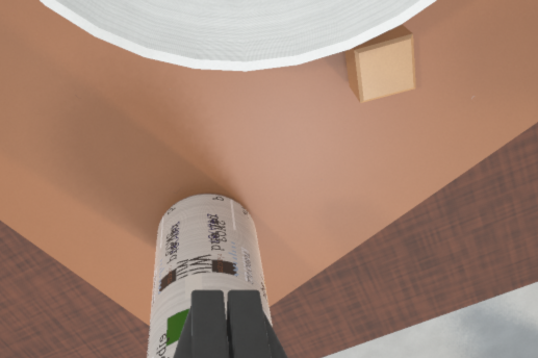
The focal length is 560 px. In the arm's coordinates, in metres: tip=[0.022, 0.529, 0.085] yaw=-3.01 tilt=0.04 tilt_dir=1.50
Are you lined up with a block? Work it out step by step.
Block: at (382, 65)
Where the gripper would land: (208, 98)
Gap right in the image ≈ 0.070 m
Gap up in the image ≈ 0.023 m
Image right, in the arm's axes = (cos(yaw), sin(yaw)) = (cos(-3.01), sin(-3.01)) = (-0.991, -0.131)
Image up, in the arm's axes = (-sin(yaw), cos(yaw)) = (0.131, -0.991)
Move = gap right × image right + gap up × image up = 0.070 × (-0.991, -0.131) + 0.023 × (0.131, -0.991) = (-0.066, -0.032) m
New position = tip + move = (0.022, 0.529) + (-0.066, -0.032) = (-0.044, 0.497) m
Distance to move = √((-0.066)² + (-0.032)²) = 0.073 m
Lined up (within 0.02 m)? 0.073 ≥ 0.02, so no
